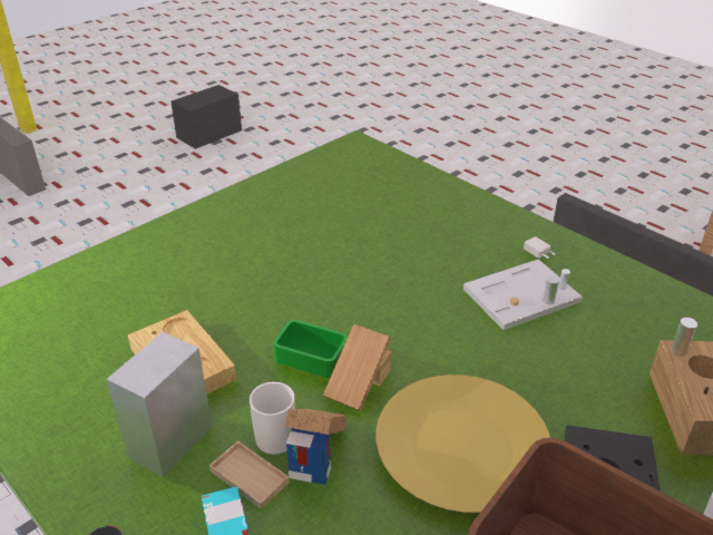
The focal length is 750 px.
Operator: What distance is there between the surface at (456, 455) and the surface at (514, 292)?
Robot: 409 mm.
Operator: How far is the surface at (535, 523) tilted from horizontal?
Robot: 0 degrees.
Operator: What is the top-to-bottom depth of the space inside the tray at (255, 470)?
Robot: 11 mm.
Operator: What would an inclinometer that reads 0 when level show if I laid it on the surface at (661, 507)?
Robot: 90 degrees.
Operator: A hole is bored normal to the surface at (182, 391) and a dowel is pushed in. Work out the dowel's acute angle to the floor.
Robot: 0 degrees.
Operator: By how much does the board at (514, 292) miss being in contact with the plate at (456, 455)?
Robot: 158 mm.
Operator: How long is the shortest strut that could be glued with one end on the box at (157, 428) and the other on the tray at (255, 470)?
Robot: 51 mm.
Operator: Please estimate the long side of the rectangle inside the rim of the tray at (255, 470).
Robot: 101 mm.
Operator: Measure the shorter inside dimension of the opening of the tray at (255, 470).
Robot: 54 mm.
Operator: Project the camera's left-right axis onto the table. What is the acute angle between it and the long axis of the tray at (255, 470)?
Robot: 39 degrees.
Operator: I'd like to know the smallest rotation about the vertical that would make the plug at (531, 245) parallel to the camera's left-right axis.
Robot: 53 degrees.
